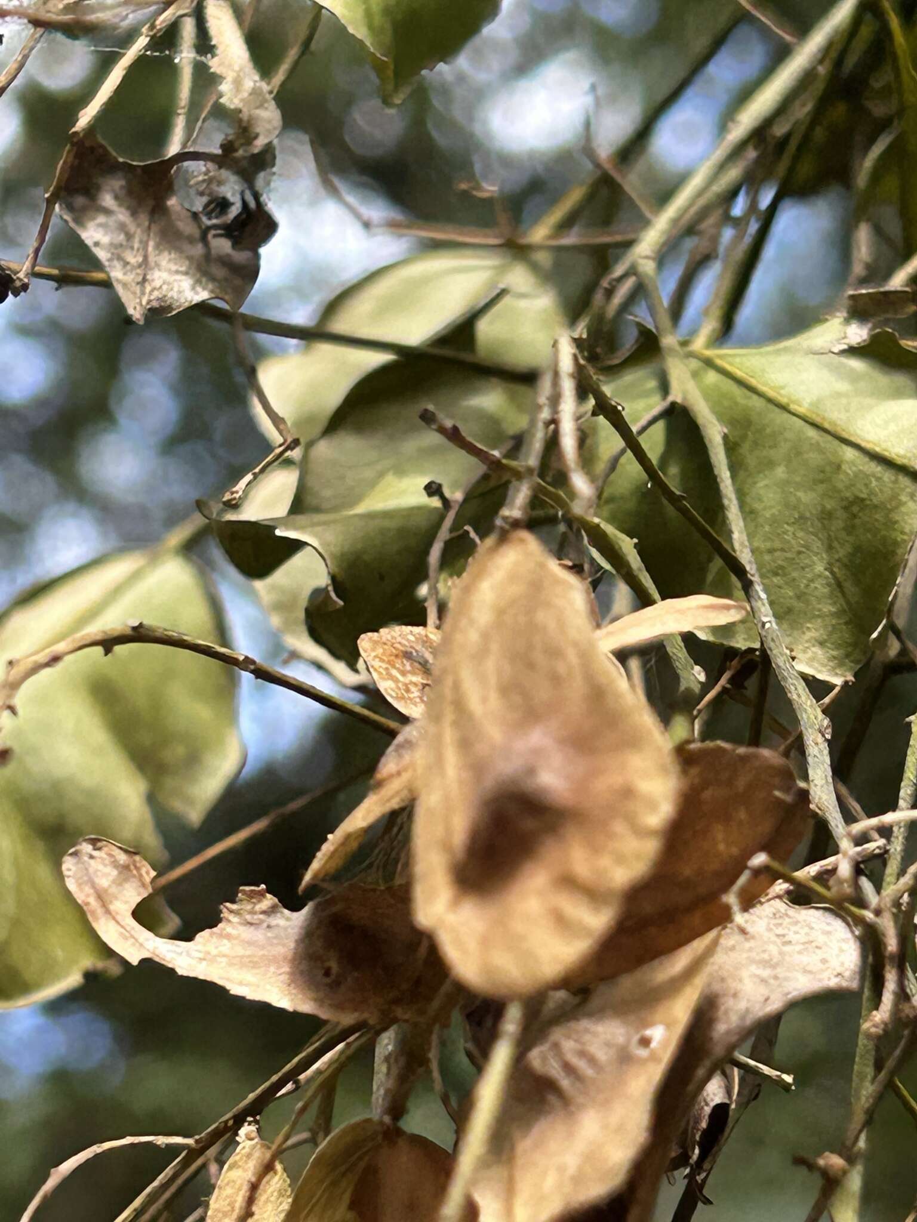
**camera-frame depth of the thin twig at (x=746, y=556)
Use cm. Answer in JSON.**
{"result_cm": 15.5}

